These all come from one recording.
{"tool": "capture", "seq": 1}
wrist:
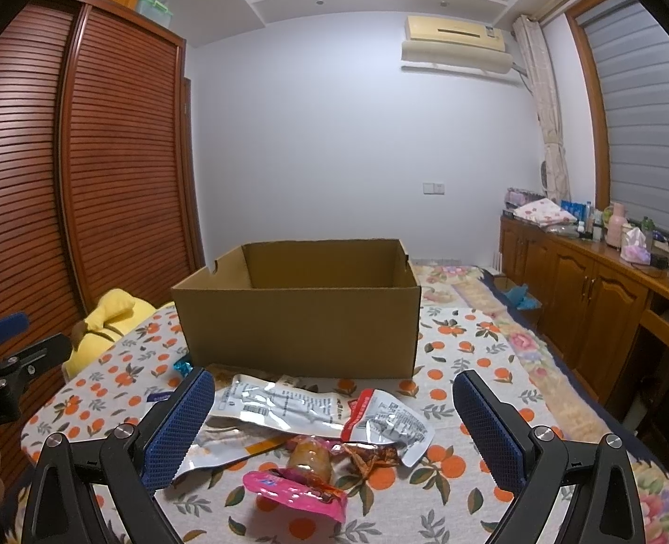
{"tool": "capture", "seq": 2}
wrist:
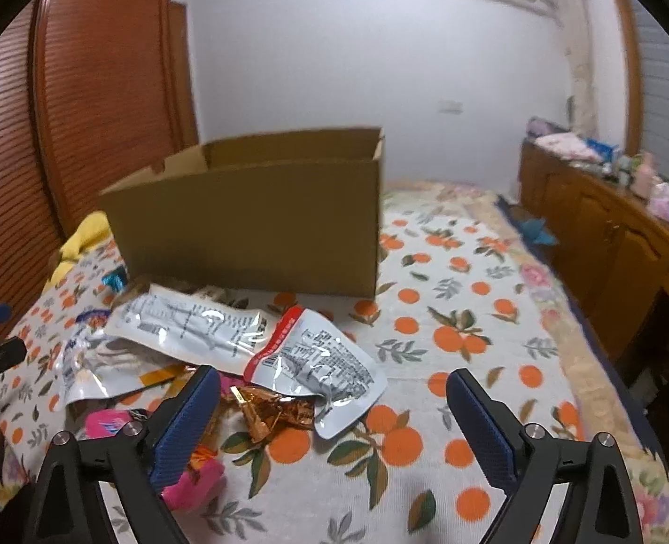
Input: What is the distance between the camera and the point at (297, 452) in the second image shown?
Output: Roughly 14.4cm.
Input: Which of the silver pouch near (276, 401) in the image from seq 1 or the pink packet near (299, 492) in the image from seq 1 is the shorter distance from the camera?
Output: The pink packet is nearer the lens.
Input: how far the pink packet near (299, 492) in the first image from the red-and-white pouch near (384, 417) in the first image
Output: approx 11.3cm
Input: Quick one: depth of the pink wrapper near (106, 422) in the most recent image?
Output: The depth is 10.1cm.
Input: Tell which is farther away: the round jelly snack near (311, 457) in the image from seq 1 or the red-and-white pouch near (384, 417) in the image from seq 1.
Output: Farther: the red-and-white pouch
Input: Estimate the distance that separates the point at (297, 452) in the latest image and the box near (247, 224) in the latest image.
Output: My estimate is 17.5cm.
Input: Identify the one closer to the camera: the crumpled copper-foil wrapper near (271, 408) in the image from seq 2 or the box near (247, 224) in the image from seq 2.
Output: the crumpled copper-foil wrapper
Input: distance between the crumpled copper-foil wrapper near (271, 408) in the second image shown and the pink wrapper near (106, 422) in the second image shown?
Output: Around 9.8cm.
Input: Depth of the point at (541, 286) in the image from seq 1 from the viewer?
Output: Looks like 147.4cm.
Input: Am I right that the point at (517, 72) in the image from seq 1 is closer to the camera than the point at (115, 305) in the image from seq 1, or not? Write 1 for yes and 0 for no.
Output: 0
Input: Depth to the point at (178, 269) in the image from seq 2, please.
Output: I'd say 27.7cm.
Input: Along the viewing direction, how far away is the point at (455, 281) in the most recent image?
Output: Roughly 26.9cm.
